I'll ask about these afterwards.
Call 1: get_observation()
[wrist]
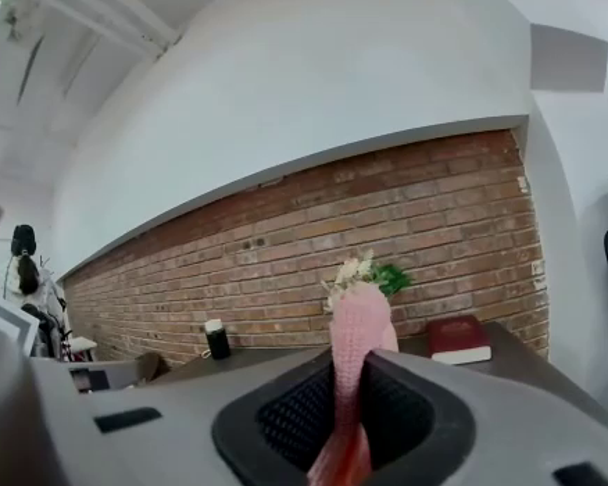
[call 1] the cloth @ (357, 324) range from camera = 9.2 cm.
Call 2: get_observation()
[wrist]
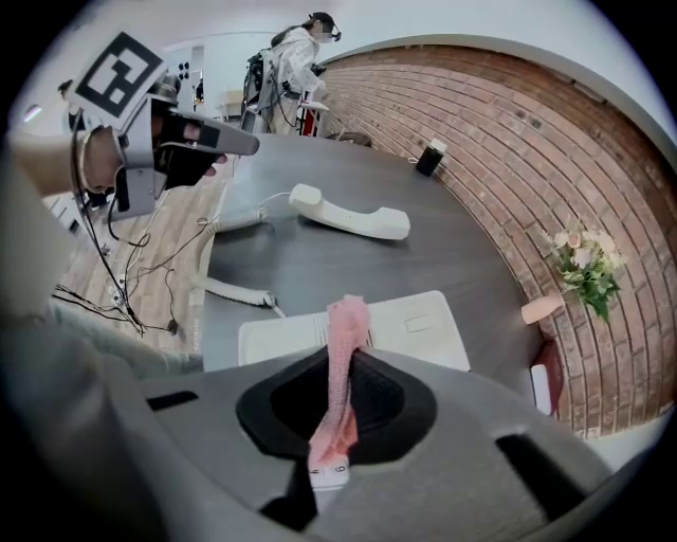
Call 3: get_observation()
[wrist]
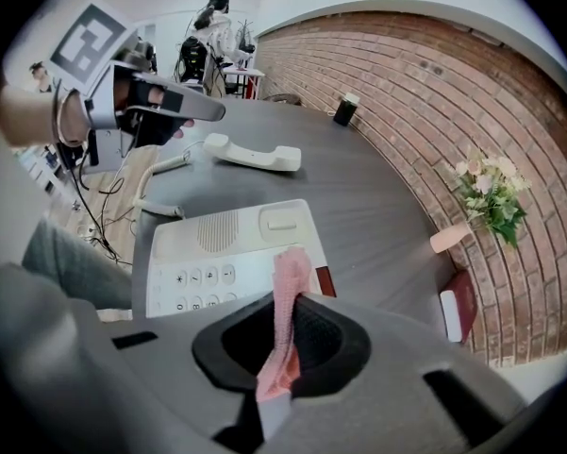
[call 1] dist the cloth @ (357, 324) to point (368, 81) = 77.8 cm.
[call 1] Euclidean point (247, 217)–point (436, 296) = 80.9 cm.
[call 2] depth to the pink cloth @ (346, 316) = 9.8 cm.
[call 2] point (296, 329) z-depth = 13.3 cm.
